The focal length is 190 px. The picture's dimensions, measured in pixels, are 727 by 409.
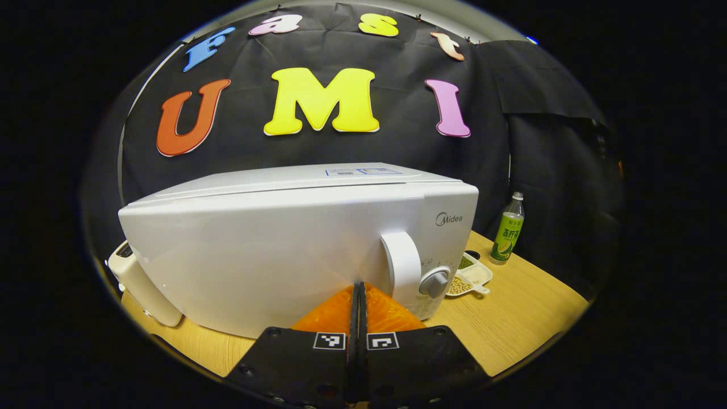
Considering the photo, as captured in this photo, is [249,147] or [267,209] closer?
[267,209]

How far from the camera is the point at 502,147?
0.61m

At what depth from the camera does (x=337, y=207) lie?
11.2 cm

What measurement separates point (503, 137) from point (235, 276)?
1.01 m

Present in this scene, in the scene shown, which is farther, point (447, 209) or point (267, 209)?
point (447, 209)

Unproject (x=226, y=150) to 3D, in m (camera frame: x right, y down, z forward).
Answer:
(-0.376, -0.180, 0.375)

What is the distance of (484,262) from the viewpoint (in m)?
0.36

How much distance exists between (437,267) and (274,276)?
0.15 metres

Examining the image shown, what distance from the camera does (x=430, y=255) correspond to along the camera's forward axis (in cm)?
14.9

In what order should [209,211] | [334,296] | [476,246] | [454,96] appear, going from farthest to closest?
[454,96] > [476,246] > [334,296] > [209,211]

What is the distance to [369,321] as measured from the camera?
0.277 ft

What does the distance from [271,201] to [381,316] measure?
10.3 cm

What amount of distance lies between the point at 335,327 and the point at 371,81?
66.1cm

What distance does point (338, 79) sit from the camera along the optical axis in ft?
1.40

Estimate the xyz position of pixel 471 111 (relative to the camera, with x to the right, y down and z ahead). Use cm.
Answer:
(44.8, -45.0, 54.0)

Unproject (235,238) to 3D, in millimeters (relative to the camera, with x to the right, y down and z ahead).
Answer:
(-84, 23, 98)

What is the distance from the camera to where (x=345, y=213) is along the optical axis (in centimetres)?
11.5

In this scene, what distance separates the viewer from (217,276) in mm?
102

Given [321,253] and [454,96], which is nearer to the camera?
[321,253]

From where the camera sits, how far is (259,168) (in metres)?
0.43

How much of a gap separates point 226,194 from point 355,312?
0.418 feet

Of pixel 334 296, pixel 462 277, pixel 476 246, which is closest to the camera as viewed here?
pixel 334 296

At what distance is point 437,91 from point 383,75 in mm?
210
